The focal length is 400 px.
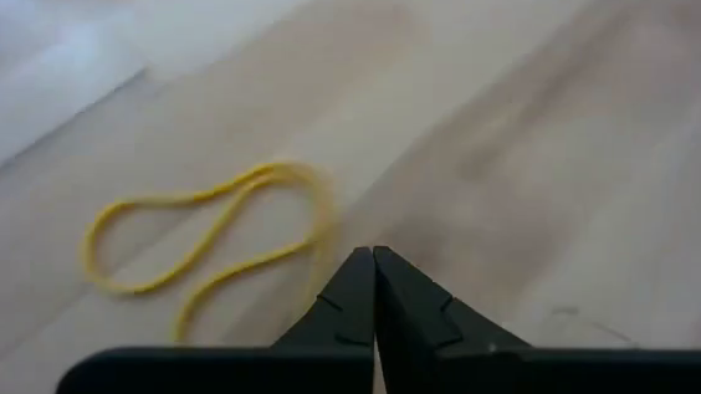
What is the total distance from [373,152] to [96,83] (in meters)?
0.101

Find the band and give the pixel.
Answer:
(204, 244)

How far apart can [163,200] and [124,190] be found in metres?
0.013

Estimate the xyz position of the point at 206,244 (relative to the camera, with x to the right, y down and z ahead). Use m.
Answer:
(-0.044, 0.015, 0.123)

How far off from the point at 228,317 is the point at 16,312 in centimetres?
6.0

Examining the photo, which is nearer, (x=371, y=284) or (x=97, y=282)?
(x=371, y=284)

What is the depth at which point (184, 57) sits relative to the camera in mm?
146

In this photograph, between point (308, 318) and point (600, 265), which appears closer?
point (308, 318)

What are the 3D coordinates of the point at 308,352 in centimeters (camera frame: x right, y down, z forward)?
(-0.4, 1.3, 3.5)

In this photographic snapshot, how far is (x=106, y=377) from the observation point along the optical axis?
34 mm

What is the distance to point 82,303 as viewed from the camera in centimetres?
11.4

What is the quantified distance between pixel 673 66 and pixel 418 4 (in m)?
0.106

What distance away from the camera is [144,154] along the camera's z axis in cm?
13.1

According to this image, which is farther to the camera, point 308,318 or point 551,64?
point 551,64

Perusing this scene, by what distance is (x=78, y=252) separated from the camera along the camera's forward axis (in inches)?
4.66

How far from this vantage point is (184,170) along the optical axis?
0.428 ft

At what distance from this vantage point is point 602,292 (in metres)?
0.130

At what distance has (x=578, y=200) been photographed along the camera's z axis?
140 millimetres
